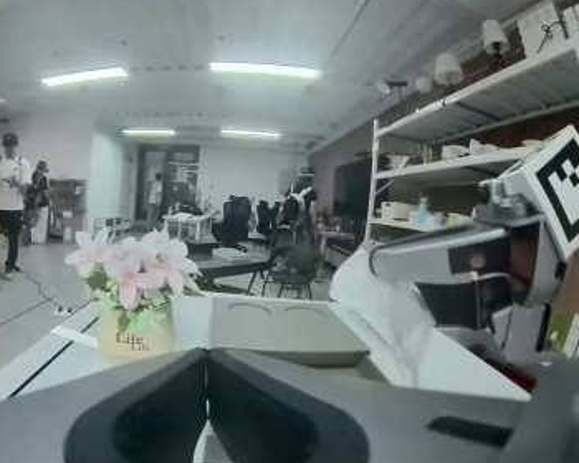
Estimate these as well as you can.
Q1. Q: distance between the surface at (133, 15) and the surface at (374, 374)?
a) 10.2ft
b) 6.9ft
c) 4.6ft
A1. a

Q2. Tell me how far it is between the surface at (301, 22) and the surface at (63, 65).
a) 21.2ft
b) 10.1ft
c) 4.8ft
d) 44.2ft
A2. b

Q3. What distance is the surface at (30, 291) from the camera at?
a) 2.5ft
b) 5.1ft
c) 10.5ft
A3. b

Q4. Can you tell how far the surface at (63, 65) is from the camera?
a) 1.9ft
b) 3.6ft
c) 6.7ft
d) 1.1ft
A4. c

Q5. I need the actual distance from the surface at (30, 291) to the surface at (363, 100), not the on-screen one.
a) 38.8ft
b) 17.1ft
c) 58.4ft
d) 25.7ft
A5. b

Q6. I need to know which is nearer the camera, the surface at (301, 22) or the surface at (363, 100).
a) the surface at (301, 22)
b) the surface at (363, 100)
A6. a

Q7. How far away does the surface at (133, 15) sit from the point where this was shot?
a) 5.4ft
b) 2.7ft
c) 10.9ft
d) 1.3ft
A7. a

Q8. distance from camera to the surface at (98, 95)?
a) 46.6ft
b) 4.7ft
c) 21.7ft
d) 10.1ft
A8. d

